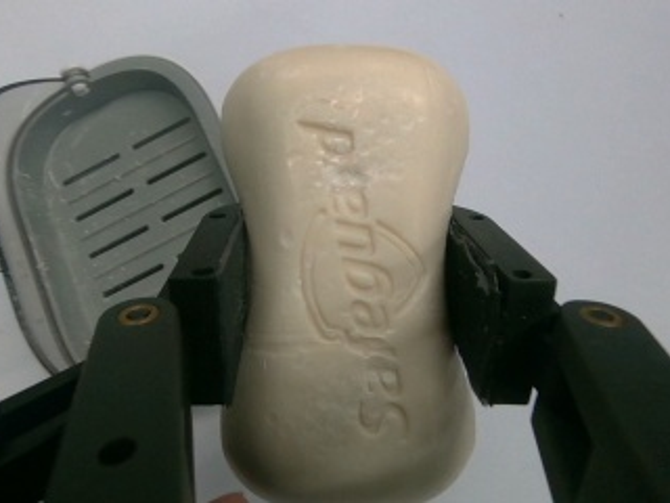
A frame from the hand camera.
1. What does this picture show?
A dark gripper is holding a cream-coloured bar of soap with a grey slotted dish beside it.
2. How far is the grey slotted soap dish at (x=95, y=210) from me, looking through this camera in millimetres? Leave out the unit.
172
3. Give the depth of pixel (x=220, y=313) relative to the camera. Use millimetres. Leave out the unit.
72
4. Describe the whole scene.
A bar of cream soap with lettering pressed into it is held between two black gripper jaws. A grey dish with drainage slots lies to the left, partly behind the soap and gripper. The background is a plain, pale surface.
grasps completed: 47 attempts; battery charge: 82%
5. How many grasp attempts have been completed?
47 grasp attempts have been completed.
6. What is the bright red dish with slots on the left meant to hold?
The slotted dish is grey, not red.
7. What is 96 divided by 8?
96 divided by 8 is 12.
